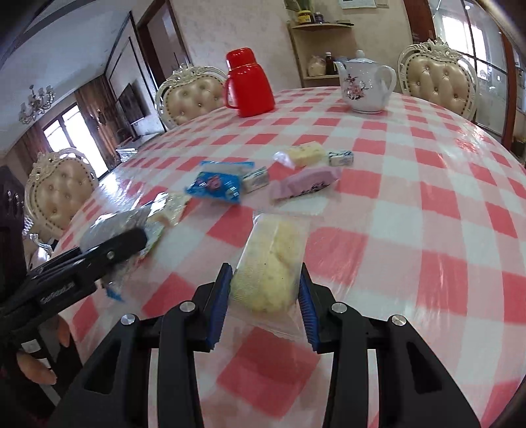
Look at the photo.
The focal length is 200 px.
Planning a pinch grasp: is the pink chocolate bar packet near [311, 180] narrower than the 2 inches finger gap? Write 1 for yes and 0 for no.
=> 1
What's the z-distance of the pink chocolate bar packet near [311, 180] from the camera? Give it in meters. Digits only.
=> 0.227
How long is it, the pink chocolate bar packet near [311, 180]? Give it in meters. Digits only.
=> 0.092
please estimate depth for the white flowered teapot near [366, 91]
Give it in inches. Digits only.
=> 14.2
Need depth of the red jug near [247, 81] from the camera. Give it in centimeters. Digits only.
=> 50.8
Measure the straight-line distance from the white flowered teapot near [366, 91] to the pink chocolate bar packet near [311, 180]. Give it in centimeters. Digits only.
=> 34.2
